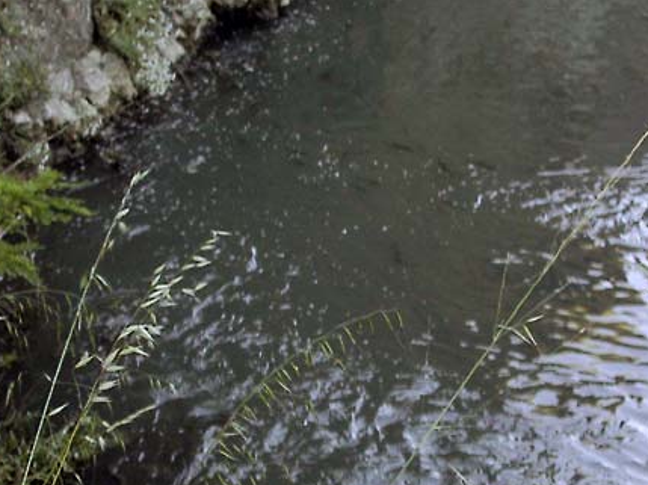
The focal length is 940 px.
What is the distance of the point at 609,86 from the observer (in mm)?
7710

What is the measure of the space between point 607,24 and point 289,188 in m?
4.53

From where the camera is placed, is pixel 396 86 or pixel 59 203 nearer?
pixel 59 203

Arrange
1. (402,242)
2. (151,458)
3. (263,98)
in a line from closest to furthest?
(151,458) → (402,242) → (263,98)

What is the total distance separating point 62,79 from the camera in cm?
617

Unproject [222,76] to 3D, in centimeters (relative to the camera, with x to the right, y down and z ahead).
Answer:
(-80, -132, 742)

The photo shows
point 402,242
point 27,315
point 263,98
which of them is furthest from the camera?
point 263,98

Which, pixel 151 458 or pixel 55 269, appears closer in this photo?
pixel 151 458

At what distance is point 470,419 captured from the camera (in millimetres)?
4221

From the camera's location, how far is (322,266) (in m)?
5.26

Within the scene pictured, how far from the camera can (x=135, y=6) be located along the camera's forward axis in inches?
265

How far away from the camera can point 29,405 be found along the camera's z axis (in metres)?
4.12

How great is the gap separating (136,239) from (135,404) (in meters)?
1.38

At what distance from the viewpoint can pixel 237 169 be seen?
6.19m

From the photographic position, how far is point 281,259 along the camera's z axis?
209 inches

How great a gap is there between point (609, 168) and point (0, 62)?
4.05 m

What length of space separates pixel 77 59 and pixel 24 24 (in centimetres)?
52

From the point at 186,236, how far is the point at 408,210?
1.40 meters

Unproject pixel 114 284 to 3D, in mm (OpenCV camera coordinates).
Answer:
(-1114, 224, 4999)

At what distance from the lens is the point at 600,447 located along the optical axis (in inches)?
161

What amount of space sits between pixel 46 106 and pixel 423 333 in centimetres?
286

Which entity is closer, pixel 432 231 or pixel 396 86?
pixel 432 231

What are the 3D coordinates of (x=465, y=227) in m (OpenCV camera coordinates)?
(0.87, -0.09, 5.73)
